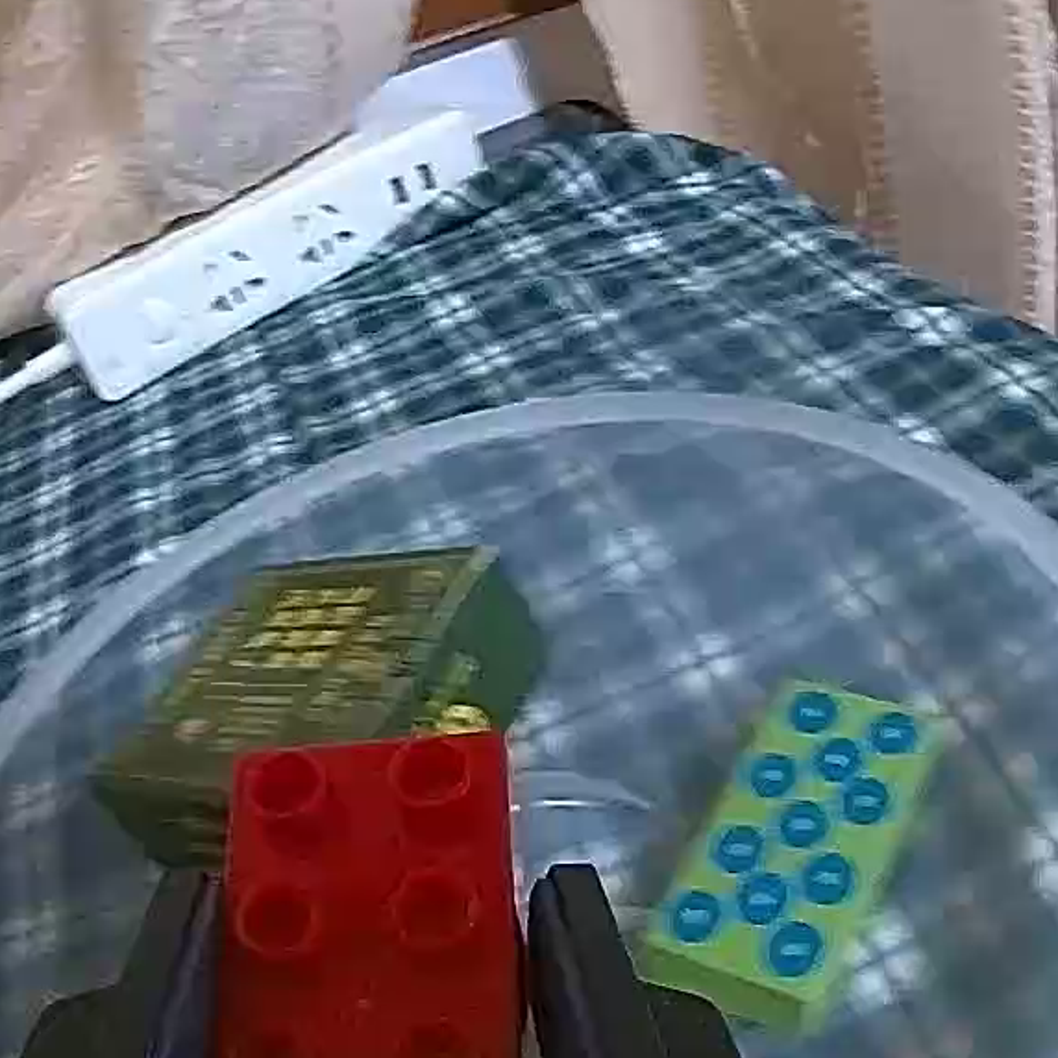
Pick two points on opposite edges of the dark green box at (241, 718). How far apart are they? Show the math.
True span ≈ 8.6 cm
Edges: (96, 792), (505, 585)
Apparent span = √((505 − 96)² + (792 − 585)²) = 458 px
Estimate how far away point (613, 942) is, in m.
0.102
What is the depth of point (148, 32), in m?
0.342
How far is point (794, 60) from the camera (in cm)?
45.7
